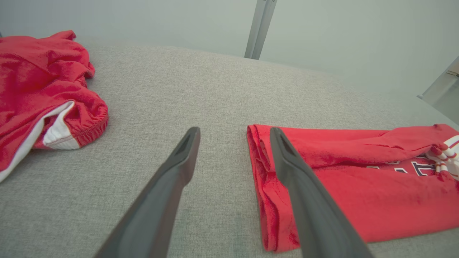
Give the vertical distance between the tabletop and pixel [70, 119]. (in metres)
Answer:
About 0.028 m
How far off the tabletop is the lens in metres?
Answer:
About 0.168 m
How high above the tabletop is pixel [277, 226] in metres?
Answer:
About 0.016 m
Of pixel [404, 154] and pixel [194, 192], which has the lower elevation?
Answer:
Pixel [194, 192]
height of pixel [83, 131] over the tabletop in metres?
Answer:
About 0.020 m
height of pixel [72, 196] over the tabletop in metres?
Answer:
About 0.000 m
